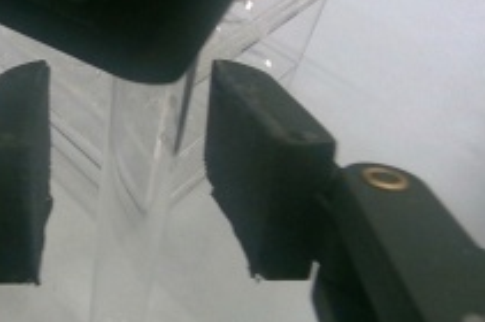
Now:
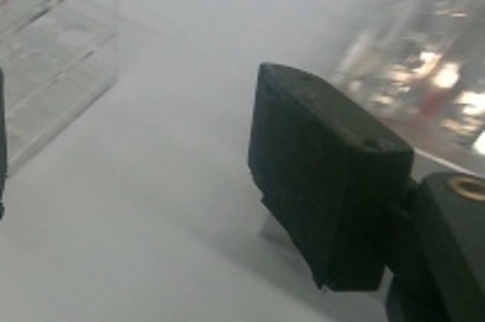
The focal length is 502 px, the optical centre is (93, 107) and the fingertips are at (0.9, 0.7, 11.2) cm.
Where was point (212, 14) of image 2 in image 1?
[380, 52]
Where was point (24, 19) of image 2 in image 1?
[237, 47]
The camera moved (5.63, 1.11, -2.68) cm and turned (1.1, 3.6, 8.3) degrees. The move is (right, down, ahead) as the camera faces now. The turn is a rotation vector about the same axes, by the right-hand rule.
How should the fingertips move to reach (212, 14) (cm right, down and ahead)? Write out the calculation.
Same point in image 1: (380, 52)
Lens distortion: small
Without the rotation = (380, 52) rotated by (-1.1, -3.6, -8.3) degrees = (329, 26)
Parallax in x = 329 - 212 = 117 px
Pixels from centre = 329 - 93 = 236 px
Depth = (focal length * move right - pixels from centre * move ahead) / parallax = (502 * 5.63 - 236 * (-2.68)) / 117 = (2826.26 - (-632.48)) / 117 = 3458.74 / 117 = 29.6 cm
Right of the camera = (x - centre x) * depth / focal length = (212 - 93) * 29.6 / 502 = 7.0 cm
Down from the camera = (y - centre y) * depth / focal length = (14 - 107) * 29.6 / 502 = -5.5 cm
From the fingertips = (right, down, depth) - fingertips = (7.0, -5.5, 29.6) - (0.9, 0.7, 11.2) = (6.1, -6.2, 18.4) cm
Between the fingers? no
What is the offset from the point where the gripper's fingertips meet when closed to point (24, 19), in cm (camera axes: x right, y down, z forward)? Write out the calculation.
Same point in image 1: (237, 47)
Lens distortion: small
Without the rotation = (237, 47) rotated by (-1.1, -3.6, -8.3) degrees = (194, 40)
Parallax in x = 194 - 24 = 170 px
Pixels from centre = 194 - 93 = 101 px
Depth = (focal length * move right - pixels from centre * move ahead) / parallax = (502 * 5.63 - 101 * (-2.68)) / 170 = (2826.26 - (-270.68)) / 170 = 3096.94 / 170 = 18.2 cm
Right of the camera = (x - centre x) * depth / focal length = (24 - 93) * 18.2 / 502 = -2.5 cm
Down from the camera = (y - centre y) * depth / focal length = (19 - 107) * 18.2 / 502 = -3.2 cm
From the fingertips = (right, down, depth) - fingertips = (-2.5, -3.2, 18.2) - (0.9, 0.7, 11.2) = (-3.4, -3.9, 7.0) cm
Between the fingers? no
